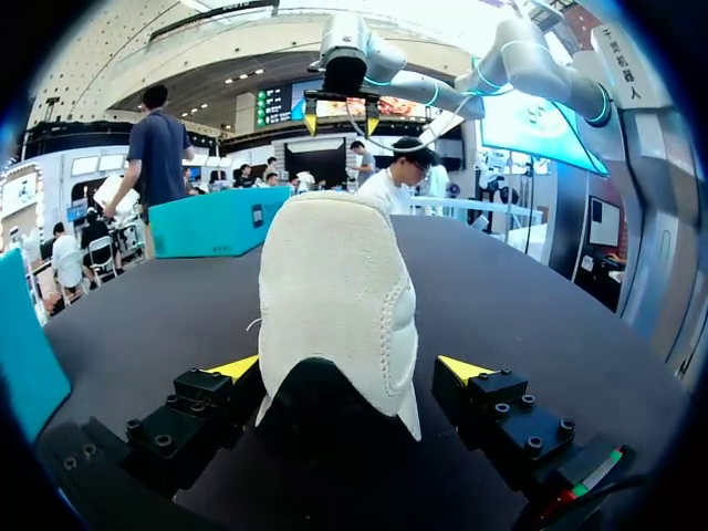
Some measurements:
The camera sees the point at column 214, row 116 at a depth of 5.15 meters.
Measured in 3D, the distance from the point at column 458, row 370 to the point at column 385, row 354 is 0.03 meters.
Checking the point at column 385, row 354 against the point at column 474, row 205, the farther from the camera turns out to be the point at column 474, row 205.
